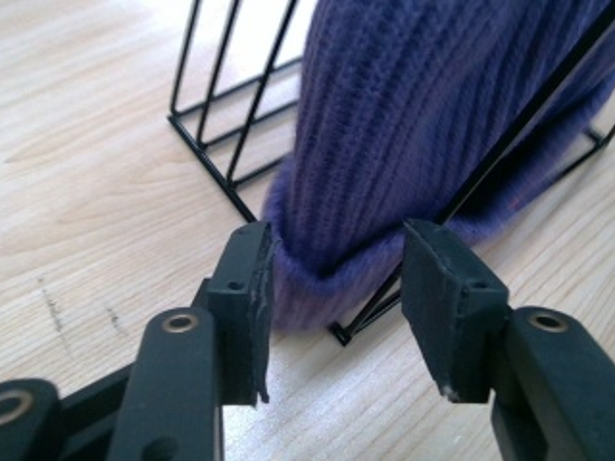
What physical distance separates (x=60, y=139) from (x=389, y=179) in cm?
20.3

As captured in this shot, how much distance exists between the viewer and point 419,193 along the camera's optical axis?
13.4cm

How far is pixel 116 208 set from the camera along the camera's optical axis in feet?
0.679

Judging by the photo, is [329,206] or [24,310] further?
[24,310]

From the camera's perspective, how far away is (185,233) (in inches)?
7.91

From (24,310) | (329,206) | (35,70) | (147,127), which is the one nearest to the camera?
(329,206)

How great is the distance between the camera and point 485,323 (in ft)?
0.238

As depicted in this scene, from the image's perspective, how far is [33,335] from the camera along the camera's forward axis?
17.3 centimetres

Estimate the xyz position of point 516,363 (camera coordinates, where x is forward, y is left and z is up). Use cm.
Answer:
(6.5, -3.2, -2.1)

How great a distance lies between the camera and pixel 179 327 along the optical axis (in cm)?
6.9

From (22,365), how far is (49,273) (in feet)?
0.136

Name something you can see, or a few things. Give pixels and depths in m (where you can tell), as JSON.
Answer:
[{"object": "purple knit hat", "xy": [408, 116], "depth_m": 0.105}, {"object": "black wire rack", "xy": [216, 87]}]

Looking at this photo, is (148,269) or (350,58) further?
(148,269)

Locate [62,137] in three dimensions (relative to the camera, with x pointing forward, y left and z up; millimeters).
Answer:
(231, 139, 53)

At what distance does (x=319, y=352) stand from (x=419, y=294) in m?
0.094

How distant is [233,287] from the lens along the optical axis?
76 mm

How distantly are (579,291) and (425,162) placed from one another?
0.120 m

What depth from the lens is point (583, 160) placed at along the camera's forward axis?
0.231 metres
